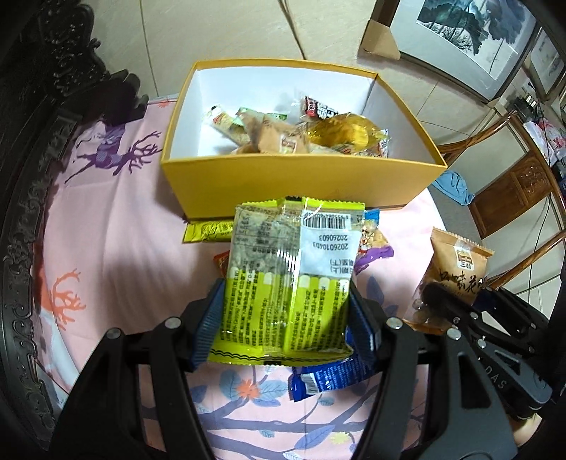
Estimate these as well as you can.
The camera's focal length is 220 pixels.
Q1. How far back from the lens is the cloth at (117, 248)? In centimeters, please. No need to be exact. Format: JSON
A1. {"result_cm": 23}

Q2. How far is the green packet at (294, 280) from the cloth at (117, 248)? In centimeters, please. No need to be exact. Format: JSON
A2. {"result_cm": 26}

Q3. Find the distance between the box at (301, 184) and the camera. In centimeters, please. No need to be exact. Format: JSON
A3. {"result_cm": 21}

